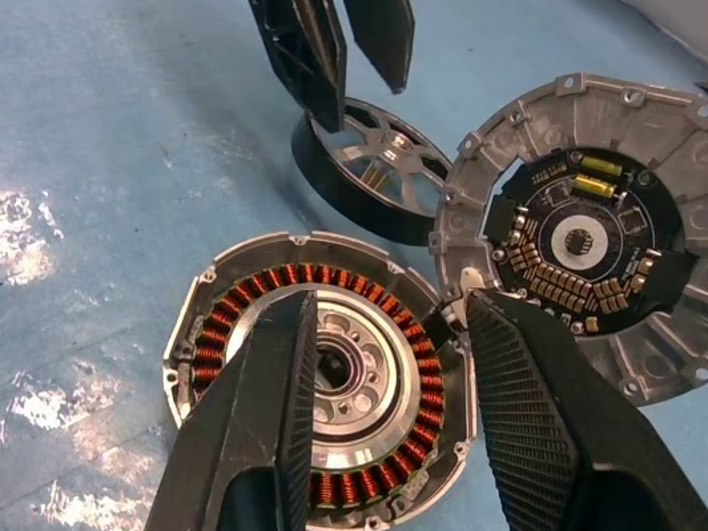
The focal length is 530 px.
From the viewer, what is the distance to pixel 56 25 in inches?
10.17

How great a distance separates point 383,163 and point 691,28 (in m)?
0.51

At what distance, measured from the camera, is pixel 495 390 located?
88 mm

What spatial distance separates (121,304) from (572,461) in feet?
0.53

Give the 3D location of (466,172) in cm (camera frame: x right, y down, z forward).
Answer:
(3.7, -3.1, 17.5)

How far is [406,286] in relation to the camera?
0.19 metres

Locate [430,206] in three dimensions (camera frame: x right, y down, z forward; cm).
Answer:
(3.2, -2.5, 22.1)

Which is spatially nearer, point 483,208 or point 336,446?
point 336,446

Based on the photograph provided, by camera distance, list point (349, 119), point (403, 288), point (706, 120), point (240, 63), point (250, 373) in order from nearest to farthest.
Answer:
1. point (250, 373)
2. point (706, 120)
3. point (403, 288)
4. point (349, 119)
5. point (240, 63)

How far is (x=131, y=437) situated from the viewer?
0.16 meters

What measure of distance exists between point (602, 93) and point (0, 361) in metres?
0.19

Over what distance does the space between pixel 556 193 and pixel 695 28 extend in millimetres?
531

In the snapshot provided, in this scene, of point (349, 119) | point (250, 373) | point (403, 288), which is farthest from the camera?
point (349, 119)

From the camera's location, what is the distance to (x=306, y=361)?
0.08 m

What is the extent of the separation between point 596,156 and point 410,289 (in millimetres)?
73

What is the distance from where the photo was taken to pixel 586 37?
1.507 ft

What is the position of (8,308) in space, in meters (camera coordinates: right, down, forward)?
(-0.114, 0.014, 0.168)

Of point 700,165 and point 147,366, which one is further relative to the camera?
point 147,366

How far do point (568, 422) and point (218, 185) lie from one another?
7.52 inches

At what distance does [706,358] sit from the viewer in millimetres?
133

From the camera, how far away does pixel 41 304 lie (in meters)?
0.17

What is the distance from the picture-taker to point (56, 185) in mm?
202

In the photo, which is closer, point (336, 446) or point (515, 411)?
point (515, 411)
